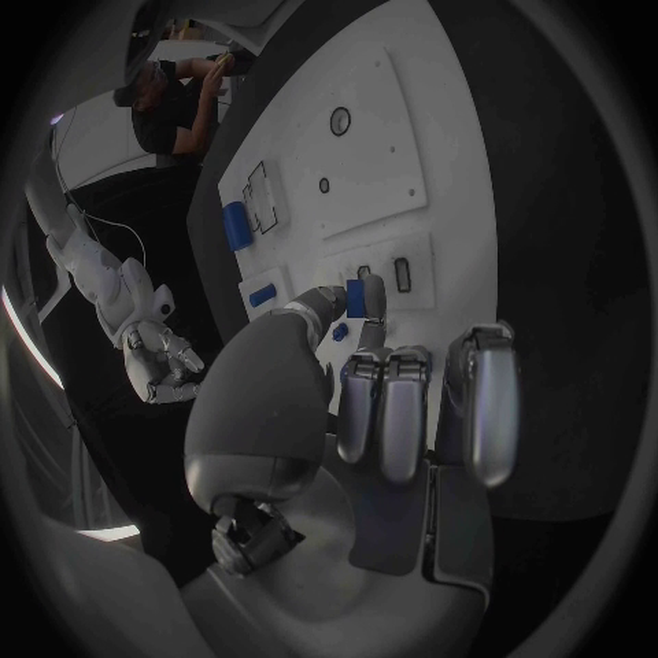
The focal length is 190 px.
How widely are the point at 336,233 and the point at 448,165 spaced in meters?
0.111

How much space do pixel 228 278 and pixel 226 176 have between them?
0.196 metres

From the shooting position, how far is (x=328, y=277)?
197 millimetres

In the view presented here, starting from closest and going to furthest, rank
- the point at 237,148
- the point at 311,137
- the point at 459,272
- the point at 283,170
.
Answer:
the point at 459,272 < the point at 311,137 < the point at 283,170 < the point at 237,148

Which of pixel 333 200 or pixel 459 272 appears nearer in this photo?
pixel 459 272

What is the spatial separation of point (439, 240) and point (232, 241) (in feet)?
0.904

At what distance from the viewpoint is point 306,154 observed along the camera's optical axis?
154 millimetres

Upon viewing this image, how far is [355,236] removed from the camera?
169mm

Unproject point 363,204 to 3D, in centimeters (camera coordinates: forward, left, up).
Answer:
(14.4, -2.8, 8.6)

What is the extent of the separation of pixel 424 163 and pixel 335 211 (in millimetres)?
87

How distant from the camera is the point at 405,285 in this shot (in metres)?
0.149

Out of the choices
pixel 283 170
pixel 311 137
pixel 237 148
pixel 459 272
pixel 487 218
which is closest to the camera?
pixel 487 218

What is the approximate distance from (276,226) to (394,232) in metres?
0.139

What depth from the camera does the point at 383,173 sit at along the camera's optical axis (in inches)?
4.87

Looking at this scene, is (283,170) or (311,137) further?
(283,170)

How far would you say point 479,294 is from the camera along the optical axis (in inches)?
4.66

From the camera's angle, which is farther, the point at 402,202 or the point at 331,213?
the point at 331,213

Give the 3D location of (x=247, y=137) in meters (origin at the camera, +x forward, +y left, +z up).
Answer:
(0.199, 0.123, 0.226)

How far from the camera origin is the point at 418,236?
0.127m

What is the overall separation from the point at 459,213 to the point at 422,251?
0.038 meters

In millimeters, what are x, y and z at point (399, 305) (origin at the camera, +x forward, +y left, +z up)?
(158, -61, 18)

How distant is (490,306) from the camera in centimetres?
11.5

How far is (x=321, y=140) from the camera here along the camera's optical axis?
14.0 centimetres
